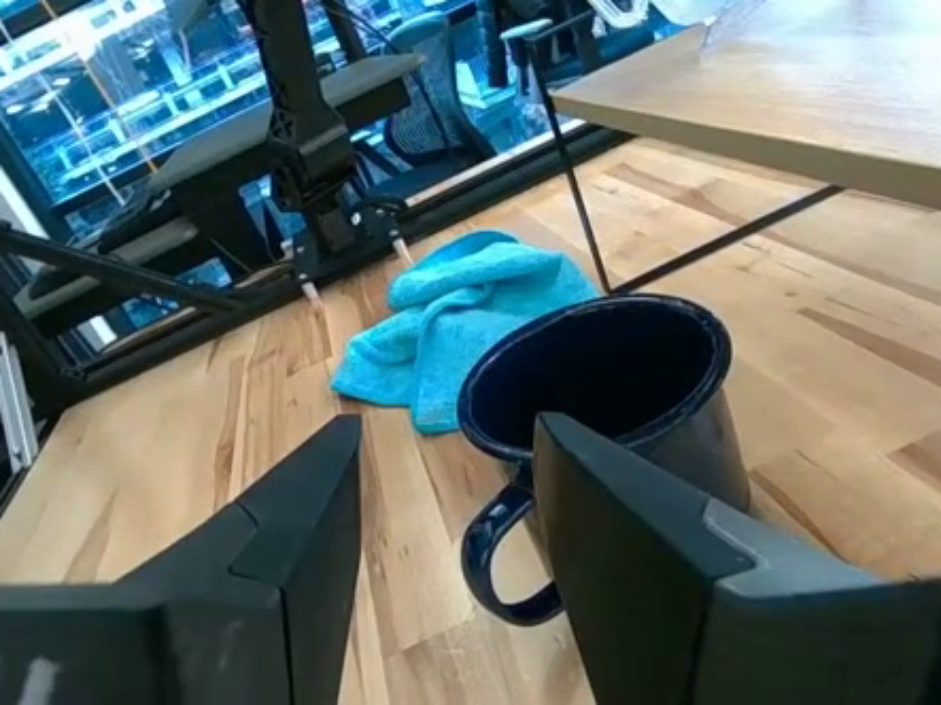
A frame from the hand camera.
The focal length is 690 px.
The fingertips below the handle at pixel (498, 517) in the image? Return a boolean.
False.

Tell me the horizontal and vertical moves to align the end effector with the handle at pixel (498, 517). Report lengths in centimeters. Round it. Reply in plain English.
Jog 3cm to the right and 9cm down.

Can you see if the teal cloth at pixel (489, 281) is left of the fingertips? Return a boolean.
False

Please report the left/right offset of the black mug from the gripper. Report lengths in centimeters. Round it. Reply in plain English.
9cm to the right, more or less.

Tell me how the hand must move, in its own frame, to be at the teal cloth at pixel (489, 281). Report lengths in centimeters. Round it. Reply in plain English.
Go 6cm to the right, 10cm down and 40cm forward.

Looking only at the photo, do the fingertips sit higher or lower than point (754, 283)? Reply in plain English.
The fingertips are lower in the photo.

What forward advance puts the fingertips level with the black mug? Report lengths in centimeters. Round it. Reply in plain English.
Still 18cm.

